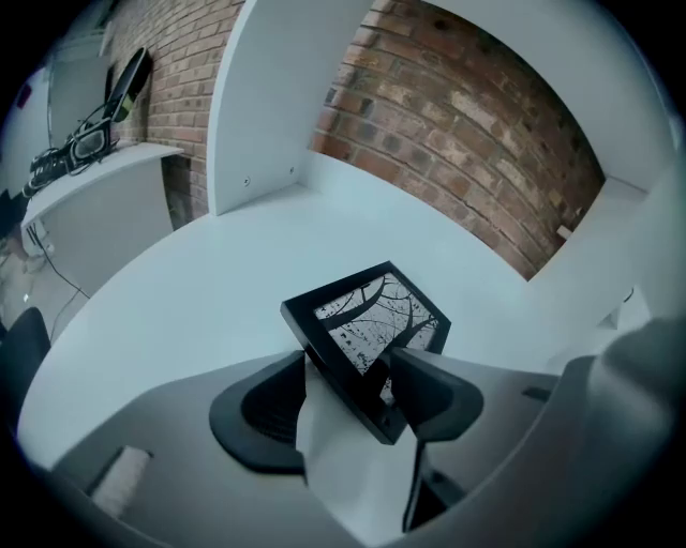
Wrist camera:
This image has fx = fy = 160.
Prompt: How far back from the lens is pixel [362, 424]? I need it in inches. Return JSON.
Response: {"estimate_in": 3.4}

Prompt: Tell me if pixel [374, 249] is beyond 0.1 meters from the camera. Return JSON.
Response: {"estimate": true}

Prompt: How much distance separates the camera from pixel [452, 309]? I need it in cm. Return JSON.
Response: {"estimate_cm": 21.1}

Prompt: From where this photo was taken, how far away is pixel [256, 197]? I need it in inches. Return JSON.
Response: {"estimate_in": 9.3}

